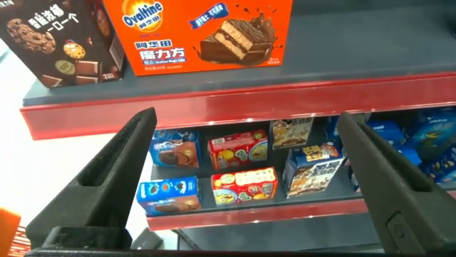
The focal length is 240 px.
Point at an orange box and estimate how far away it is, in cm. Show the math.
Pixel: (182, 36)
Opposite edges: (119, 37), (286, 37)
Span in the image = 286 − 119 = 167 px
True span ≈ 17.0 cm
Distance from the camera = focal length × true span / span in the image = 240 × 17.0 / 167 = 24.4 cm
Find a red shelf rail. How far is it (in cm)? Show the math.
Pixel: (322, 98)
Opposite edges: (238, 89), (240, 122)
Span in the image = √((240 − 238)² + (122 − 89)²) = 33 px
True span ≈ 3.9 cm
Distance from the camera = focal length × true span / span in the image = 240 × 3.9 / 33 = 28.4 cm
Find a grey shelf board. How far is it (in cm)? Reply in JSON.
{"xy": [368, 43], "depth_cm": 29.4}
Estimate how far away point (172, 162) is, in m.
0.655
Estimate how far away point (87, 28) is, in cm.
22.0
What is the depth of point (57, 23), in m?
0.212
